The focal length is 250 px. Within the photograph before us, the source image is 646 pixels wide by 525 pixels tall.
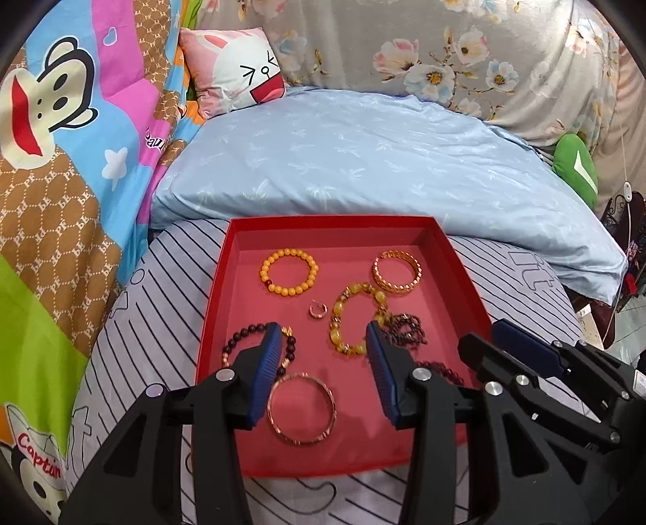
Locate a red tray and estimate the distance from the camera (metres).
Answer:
[459,265], 0.229 metres

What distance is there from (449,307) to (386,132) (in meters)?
0.46

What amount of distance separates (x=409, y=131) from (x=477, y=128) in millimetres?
441

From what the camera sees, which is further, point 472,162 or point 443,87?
point 443,87

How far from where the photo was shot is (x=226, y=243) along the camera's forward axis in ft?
0.77

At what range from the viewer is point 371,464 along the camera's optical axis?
142 millimetres

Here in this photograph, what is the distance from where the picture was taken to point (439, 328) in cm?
22.9

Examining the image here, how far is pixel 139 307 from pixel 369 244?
0.29 meters

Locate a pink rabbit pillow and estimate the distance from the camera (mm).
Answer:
[238, 72], 554 mm

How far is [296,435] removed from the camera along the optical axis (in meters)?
0.16

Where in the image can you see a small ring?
[318,311]

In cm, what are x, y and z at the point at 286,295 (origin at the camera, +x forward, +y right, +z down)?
(25.0, -3.7, 3.4)

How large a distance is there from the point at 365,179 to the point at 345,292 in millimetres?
198

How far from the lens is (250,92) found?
623 mm

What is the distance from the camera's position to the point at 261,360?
8.9 cm

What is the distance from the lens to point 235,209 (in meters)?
0.33

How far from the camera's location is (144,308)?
0.746ft

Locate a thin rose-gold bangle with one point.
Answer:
(301, 408)

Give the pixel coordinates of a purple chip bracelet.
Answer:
(406, 329)

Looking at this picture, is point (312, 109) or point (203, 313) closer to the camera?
point (203, 313)

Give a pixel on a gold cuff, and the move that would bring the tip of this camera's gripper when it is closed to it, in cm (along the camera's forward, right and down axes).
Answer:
[397, 271], offset (14.9, 8.7, -2.4)

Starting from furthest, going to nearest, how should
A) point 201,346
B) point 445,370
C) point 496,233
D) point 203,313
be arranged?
point 496,233 > point 203,313 > point 445,370 > point 201,346

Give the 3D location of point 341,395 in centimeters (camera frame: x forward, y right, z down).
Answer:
(18.5, 1.6, 11.0)
